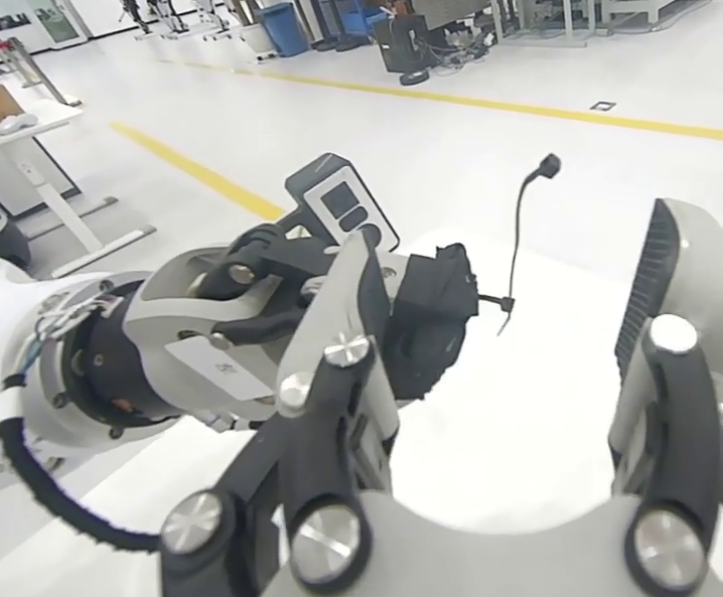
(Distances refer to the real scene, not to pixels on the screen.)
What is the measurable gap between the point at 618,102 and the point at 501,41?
197.9 centimetres

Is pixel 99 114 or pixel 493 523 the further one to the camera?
pixel 99 114

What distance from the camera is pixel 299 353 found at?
97 millimetres

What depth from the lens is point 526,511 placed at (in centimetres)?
34.9

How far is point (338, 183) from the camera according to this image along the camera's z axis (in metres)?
0.261

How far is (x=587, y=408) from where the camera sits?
0.382m

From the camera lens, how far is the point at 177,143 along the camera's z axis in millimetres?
3934

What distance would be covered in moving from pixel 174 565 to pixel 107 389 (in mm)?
165

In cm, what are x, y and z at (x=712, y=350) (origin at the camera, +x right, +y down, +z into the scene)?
(6.6, 1.1, 7.3)

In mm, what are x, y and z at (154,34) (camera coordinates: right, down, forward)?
(-2657, -3599, 6702)

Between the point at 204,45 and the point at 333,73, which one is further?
the point at 204,45

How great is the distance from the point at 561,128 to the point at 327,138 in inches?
63.04

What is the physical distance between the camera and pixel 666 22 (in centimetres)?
281.7

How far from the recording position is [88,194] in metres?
3.538

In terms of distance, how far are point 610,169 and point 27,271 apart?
9.469 ft

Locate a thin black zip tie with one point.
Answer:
[517, 236]

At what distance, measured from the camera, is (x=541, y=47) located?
126.84 inches

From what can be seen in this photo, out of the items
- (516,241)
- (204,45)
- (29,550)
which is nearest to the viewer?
(29,550)
